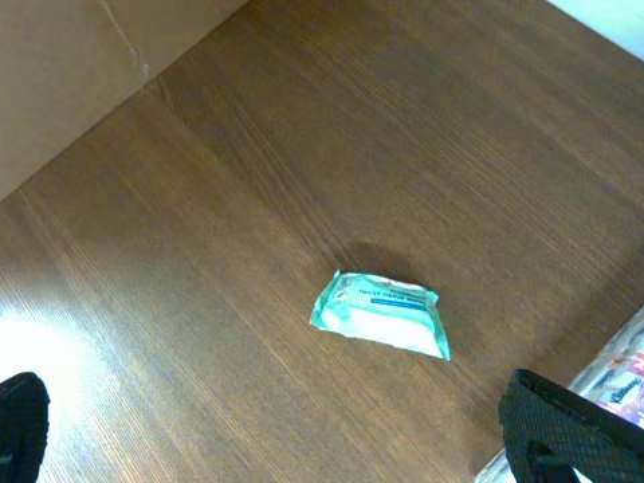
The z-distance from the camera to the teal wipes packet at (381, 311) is 39 centimetres.
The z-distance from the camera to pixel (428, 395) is 42 centimetres.
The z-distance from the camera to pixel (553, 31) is 53 centimetres.
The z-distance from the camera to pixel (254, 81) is 53 centimetres.
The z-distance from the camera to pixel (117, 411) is 42 centimetres.
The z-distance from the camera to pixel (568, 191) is 47 centimetres.
